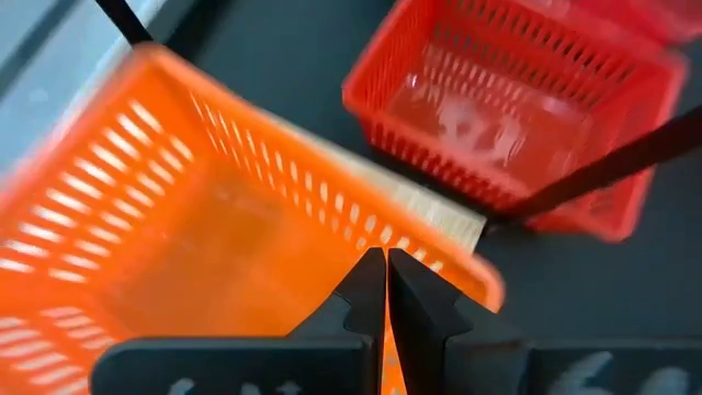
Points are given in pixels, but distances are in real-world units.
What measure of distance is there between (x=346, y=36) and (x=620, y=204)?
0.682ft

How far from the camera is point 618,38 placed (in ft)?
0.68

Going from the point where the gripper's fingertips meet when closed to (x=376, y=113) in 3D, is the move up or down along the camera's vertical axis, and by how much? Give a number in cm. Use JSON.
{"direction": "up", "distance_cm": 6.8}

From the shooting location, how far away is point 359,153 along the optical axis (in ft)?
0.79

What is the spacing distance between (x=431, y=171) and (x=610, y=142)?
0.362 feet

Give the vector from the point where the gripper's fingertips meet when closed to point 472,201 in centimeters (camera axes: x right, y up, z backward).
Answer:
(6.8, 1.9, -12.4)

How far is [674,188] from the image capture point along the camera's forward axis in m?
0.24

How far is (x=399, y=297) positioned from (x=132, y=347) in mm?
61

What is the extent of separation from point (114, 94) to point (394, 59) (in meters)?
0.15

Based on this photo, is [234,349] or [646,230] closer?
[234,349]

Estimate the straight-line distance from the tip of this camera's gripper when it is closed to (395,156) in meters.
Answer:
0.14

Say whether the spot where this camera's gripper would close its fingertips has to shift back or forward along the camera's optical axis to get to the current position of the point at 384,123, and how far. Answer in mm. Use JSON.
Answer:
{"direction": "forward", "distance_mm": 92}

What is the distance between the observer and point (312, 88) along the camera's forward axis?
253 mm

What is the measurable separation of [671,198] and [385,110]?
20.5 cm

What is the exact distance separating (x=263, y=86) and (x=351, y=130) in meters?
0.07

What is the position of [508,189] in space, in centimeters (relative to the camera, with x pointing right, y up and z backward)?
(8.5, 0.6, -19.6)

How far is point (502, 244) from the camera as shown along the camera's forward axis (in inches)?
8.96

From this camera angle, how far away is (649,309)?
0.22 m

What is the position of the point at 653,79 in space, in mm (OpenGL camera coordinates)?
(178, 72, -209)

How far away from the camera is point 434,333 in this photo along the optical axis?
6.2cm

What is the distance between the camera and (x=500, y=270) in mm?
223

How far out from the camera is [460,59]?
26.4cm

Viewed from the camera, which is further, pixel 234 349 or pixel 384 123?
pixel 384 123

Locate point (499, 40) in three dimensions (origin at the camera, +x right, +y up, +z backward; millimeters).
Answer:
(100, 110, -241)
